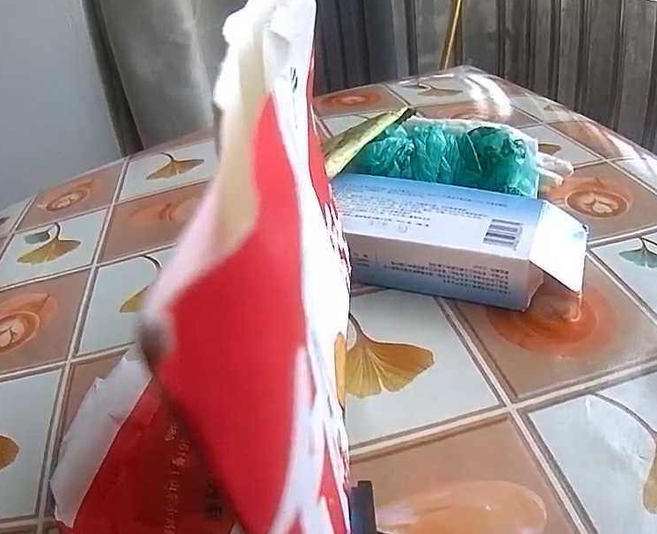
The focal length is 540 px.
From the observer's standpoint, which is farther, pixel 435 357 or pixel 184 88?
pixel 184 88

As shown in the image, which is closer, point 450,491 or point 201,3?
point 450,491

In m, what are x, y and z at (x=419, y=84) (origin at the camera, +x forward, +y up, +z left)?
(0.653, 0.235, -0.112)

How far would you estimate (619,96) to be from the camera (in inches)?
46.07

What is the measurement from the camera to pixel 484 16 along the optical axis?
1.55 m

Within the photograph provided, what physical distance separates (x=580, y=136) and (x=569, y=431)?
353 mm

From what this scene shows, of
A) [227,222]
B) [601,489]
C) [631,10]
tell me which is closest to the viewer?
[227,222]

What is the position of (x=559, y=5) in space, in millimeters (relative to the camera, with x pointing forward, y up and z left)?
(1316, 775, -633)

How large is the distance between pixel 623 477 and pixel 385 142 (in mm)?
223

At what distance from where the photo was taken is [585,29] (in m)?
1.23

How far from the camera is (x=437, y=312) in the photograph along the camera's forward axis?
27.2cm

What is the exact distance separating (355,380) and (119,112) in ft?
2.69

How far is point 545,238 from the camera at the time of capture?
0.846 ft

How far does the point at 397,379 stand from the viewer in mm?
236

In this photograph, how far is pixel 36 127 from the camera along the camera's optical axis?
85.8cm

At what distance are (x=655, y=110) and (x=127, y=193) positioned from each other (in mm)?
1138

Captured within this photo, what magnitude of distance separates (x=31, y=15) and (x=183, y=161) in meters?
0.56

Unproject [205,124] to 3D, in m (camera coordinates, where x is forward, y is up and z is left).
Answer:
(0.894, 0.250, 0.209)

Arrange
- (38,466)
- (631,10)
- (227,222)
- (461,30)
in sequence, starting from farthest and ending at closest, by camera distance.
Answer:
(461,30), (631,10), (38,466), (227,222)

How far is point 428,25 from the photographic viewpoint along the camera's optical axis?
1.54m

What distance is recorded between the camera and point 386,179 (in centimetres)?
29.7

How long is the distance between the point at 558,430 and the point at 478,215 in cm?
11.5

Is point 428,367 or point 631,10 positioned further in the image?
point 631,10
